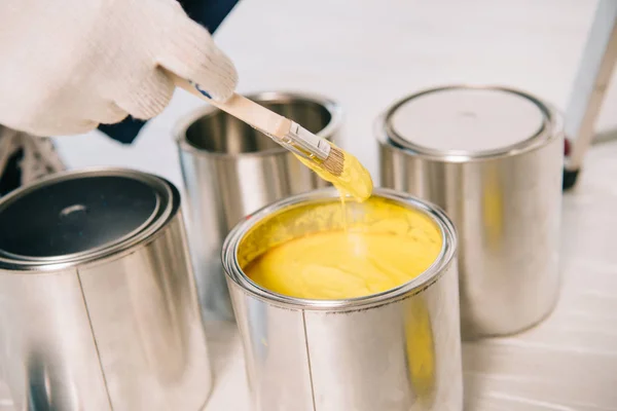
Question: Estimate depth: the metal can rim seen at x=351, y=302. Answer in a sentence.
Answer: The metal can rim seen at x=351, y=302 is at a depth of 0.671 m.

Question: Could you estimate how far the wooden paintbrush handle seen at x=243, y=110 is from the camera? Answer in a sentence.
Answer: The z-distance from the camera to the wooden paintbrush handle seen at x=243, y=110 is 0.714 m.

Question: Find the depth of the paint can lid seen at x=467, y=121. Answer in a sentence.
Answer: The picture puts the paint can lid seen at x=467, y=121 at a depth of 0.857 m.

Question: Find the depth of the closed metal paint can seen at x=485, y=193. Answer in a sentence.
Answer: The camera depth at the closed metal paint can seen at x=485, y=193 is 0.812 m.

Question: Find the depth of point x=243, y=244. Answer in a sentence.
Answer: The camera is separated from point x=243, y=244 by 0.759 m.

Question: From the camera's point of view, is point x=493, y=121 more than 1.1 m away?
Answer: No

